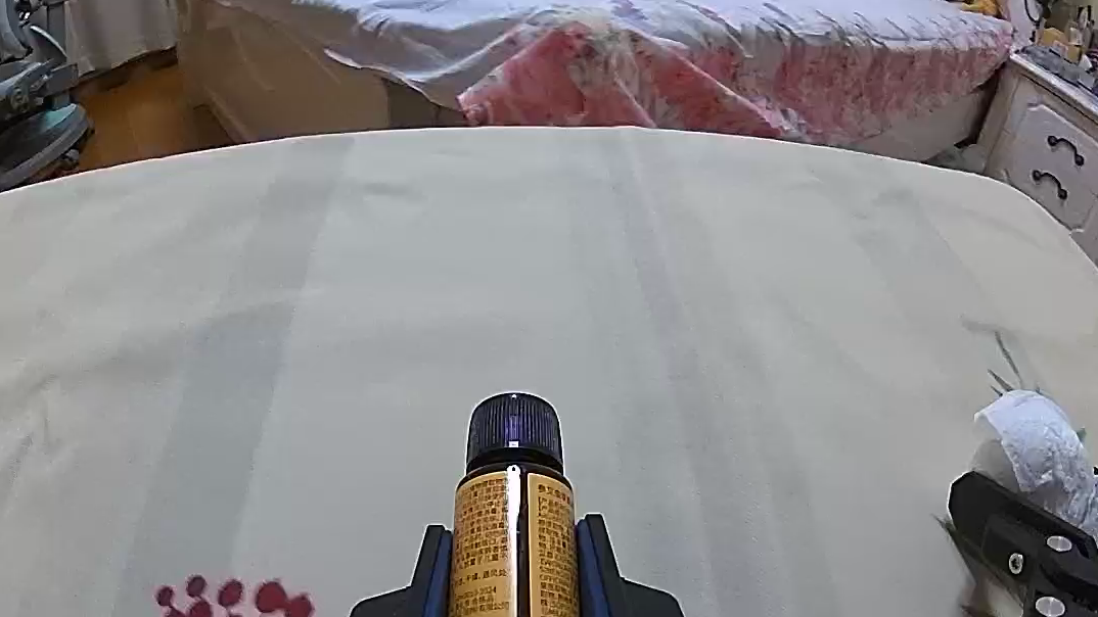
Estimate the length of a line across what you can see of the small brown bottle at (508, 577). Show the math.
Real size ≈ 2.1 cm
Edges: (450, 580), (575, 575)
Size in pixels = sqrt((575 - 450)^2 + (580 - 575)^2) = 125 px
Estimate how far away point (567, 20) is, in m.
0.382
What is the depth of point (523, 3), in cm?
48.1
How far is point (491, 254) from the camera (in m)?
0.218
